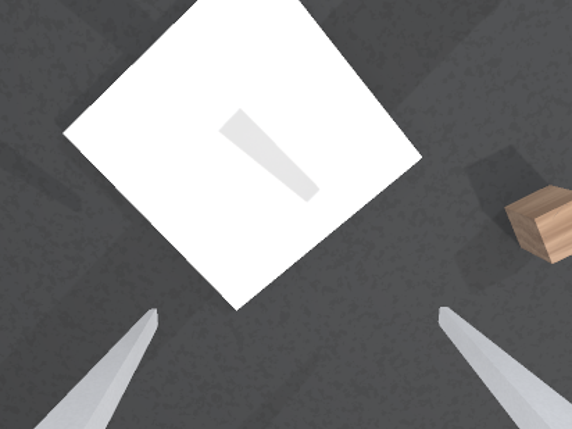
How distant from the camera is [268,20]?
15.6 centimetres

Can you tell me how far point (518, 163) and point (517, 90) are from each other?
30 mm

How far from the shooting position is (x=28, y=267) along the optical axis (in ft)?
0.59

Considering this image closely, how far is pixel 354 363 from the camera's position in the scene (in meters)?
0.20

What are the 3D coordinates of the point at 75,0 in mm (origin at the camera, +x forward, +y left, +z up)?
(157, 82, 84)

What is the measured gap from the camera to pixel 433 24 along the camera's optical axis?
0.16m

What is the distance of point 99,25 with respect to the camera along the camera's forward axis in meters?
0.16

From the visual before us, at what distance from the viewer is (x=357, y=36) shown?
0.536 feet

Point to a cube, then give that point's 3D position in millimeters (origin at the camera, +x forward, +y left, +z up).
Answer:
[554,222], at (162, -105, -3)

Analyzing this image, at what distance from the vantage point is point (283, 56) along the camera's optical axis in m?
0.16

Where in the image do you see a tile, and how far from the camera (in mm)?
(243, 133), 165 mm

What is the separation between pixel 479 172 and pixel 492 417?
12.5 centimetres

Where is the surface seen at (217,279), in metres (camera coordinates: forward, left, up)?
(0.180, 0.031, -0.029)

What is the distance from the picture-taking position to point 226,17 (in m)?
0.15
